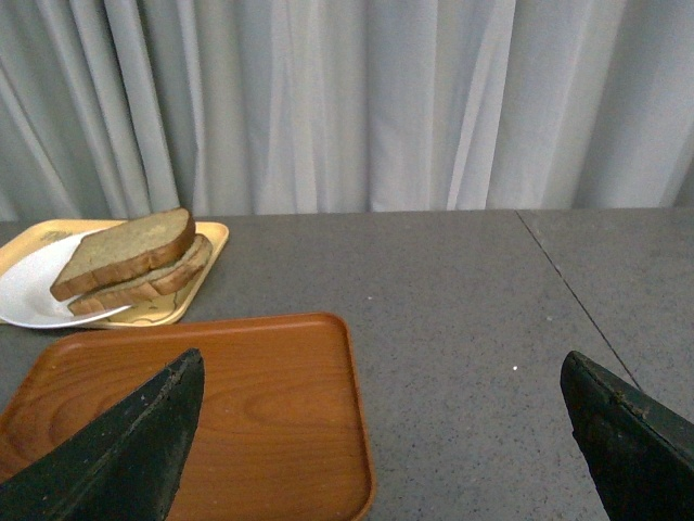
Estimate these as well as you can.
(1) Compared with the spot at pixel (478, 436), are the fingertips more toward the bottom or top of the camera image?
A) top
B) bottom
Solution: A) top
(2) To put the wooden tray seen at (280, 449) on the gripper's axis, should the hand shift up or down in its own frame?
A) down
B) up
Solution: A) down
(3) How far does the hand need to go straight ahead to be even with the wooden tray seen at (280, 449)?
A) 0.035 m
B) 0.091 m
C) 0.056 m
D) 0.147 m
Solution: D) 0.147 m
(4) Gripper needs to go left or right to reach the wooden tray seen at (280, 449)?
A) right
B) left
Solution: B) left
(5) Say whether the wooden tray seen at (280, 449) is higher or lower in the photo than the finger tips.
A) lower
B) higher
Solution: A) lower
